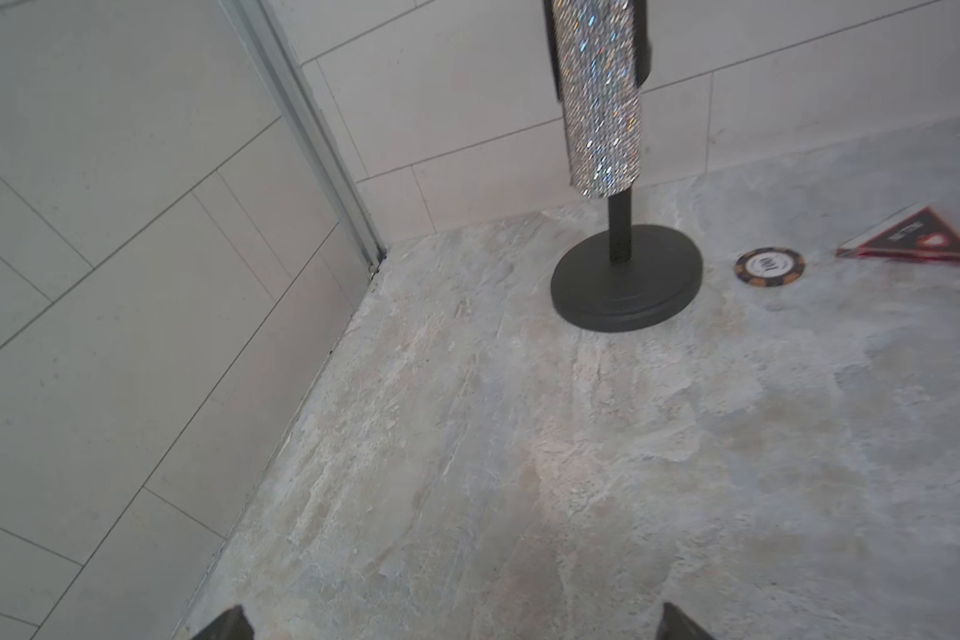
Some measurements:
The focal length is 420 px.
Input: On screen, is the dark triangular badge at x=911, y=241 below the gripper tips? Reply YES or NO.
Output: NO.
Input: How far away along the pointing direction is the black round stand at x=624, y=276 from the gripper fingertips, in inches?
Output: Around 10.1 in.
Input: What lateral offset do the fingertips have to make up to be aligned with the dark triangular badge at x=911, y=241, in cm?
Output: Right 28.5 cm.
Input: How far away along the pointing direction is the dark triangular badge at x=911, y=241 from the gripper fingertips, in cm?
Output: Around 20.9 cm.
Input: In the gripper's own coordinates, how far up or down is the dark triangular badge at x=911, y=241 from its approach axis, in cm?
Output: Up 4.3 cm.
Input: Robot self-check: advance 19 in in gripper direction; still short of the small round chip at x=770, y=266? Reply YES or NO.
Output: NO.
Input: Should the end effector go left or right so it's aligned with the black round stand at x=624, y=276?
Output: Right.
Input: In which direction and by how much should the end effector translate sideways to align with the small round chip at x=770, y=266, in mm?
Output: Right 215 mm.
